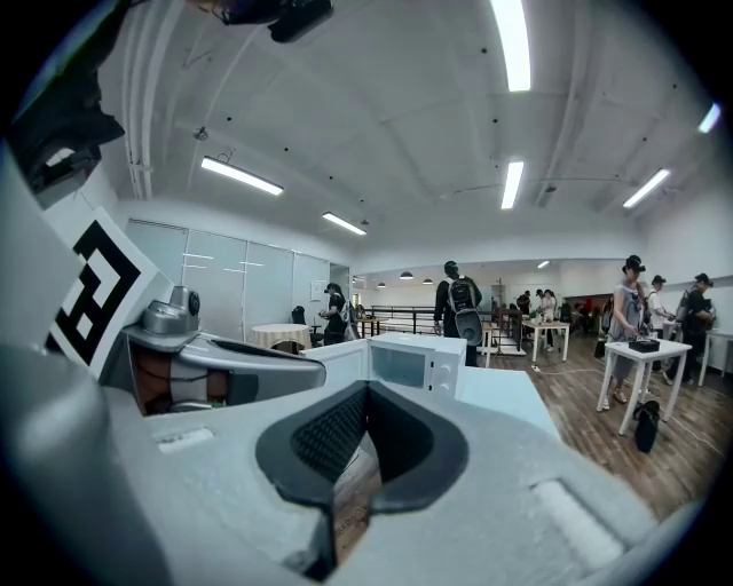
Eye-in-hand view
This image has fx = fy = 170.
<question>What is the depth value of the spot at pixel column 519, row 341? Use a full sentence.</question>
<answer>Measured from the camera, the spot at pixel column 519, row 341 is 3.184 meters away.</answer>
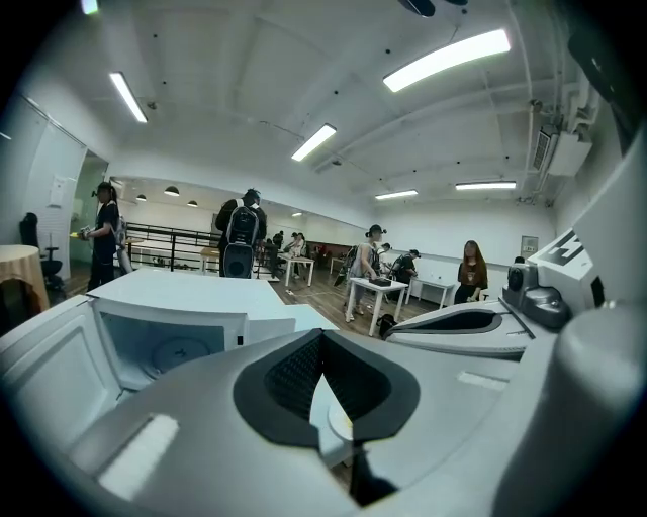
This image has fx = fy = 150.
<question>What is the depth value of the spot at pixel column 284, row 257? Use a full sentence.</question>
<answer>Measured from the camera, the spot at pixel column 284, row 257 is 3.983 meters away.</answer>
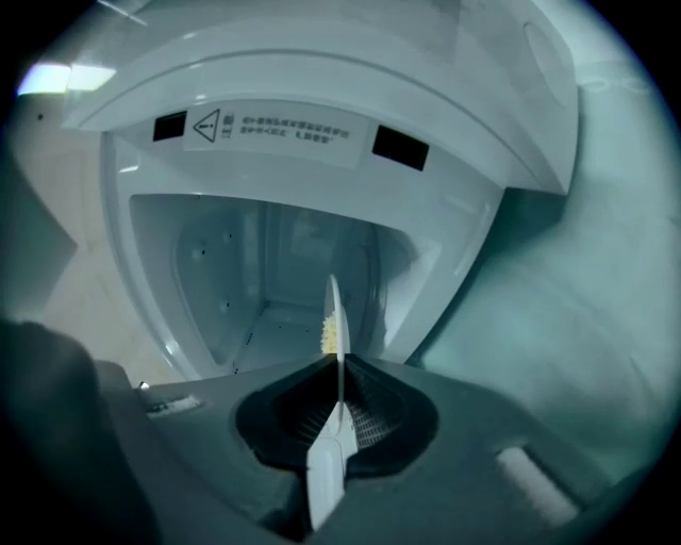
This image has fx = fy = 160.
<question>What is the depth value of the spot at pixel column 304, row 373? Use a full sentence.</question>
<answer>Measured from the camera, the spot at pixel column 304, row 373 is 0.074 meters away.</answer>
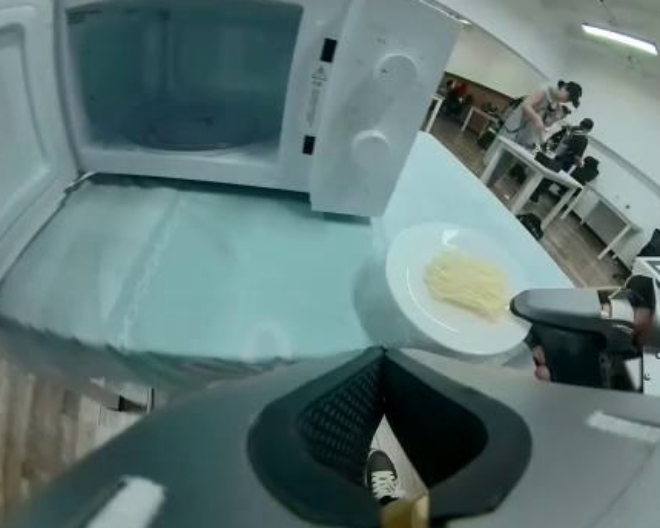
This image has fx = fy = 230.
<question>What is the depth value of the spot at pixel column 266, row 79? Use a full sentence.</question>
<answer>Measured from the camera, the spot at pixel column 266, row 79 is 0.324 meters away.</answer>
